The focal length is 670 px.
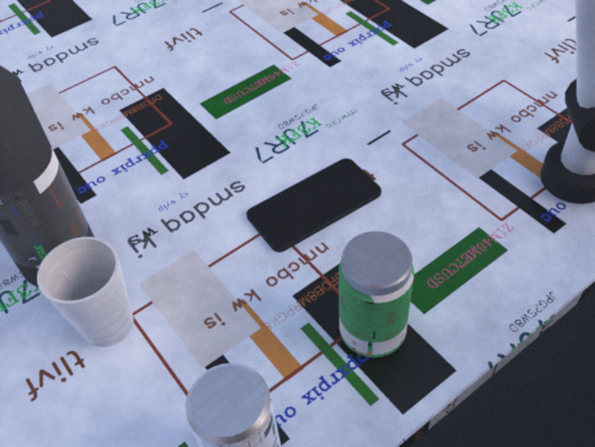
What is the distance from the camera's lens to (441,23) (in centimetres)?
100.2

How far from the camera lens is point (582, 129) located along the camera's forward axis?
68.5cm

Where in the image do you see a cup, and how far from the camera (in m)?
(82, 279), 0.682 m

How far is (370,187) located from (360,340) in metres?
0.220

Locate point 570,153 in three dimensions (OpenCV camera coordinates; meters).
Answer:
(0.302, -0.078, 0.743)

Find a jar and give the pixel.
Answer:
(375, 293)

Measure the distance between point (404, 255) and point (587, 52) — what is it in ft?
0.867

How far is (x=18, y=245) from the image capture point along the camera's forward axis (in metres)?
0.677

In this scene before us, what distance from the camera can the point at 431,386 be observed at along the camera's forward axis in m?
0.641

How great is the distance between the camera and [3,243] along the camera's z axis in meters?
0.688

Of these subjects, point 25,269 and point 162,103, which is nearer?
point 25,269

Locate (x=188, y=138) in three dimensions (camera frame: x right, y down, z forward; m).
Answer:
(-0.143, -0.110, 0.876)

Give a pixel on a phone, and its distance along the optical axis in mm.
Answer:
[312, 204], 782 mm

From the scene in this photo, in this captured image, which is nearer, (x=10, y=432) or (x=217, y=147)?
(x=10, y=432)

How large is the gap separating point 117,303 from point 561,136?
571 mm

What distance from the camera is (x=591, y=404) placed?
1.286 meters

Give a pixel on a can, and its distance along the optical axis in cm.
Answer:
[231, 408], 50.9 cm

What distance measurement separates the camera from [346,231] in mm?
765

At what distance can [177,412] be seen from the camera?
63.9cm

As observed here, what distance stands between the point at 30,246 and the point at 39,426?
0.578 ft

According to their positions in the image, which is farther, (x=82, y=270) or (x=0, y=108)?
(x=82, y=270)
